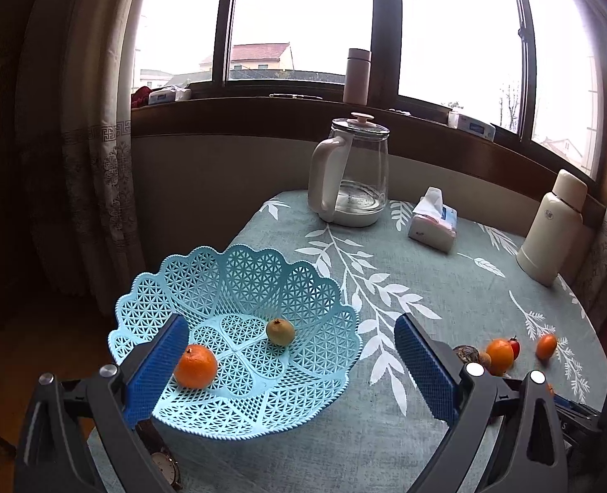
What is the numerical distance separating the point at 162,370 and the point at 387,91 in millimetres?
846

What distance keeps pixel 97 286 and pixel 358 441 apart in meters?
1.176

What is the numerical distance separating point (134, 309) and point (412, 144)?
2.249 ft

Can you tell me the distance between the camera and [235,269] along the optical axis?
0.290 metres

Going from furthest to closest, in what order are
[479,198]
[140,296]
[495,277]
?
[479,198]
[495,277]
[140,296]

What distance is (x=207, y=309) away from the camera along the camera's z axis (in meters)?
0.265

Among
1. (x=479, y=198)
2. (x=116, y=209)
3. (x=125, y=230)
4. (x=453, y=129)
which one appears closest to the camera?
(x=453, y=129)

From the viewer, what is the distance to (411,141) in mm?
596

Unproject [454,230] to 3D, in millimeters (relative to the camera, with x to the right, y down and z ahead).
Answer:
(287, -29, 428)

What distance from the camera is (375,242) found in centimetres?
43.5

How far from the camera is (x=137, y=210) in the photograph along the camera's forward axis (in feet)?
2.832

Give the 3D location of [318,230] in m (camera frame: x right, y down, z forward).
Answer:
(0.026, -0.029, 0.454)

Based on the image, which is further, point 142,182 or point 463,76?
point 142,182

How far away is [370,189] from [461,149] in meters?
0.355

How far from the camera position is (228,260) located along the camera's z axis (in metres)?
0.288

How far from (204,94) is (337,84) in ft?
1.460

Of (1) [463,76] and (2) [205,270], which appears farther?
(1) [463,76]

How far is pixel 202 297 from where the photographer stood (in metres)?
0.267

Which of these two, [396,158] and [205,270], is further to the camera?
[396,158]

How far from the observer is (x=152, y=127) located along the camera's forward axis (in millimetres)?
694

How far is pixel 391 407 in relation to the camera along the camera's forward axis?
0.198 metres

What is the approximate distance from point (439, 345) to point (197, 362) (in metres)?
0.175

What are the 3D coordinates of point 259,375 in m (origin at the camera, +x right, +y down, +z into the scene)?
(-0.039, 0.117, 0.210)
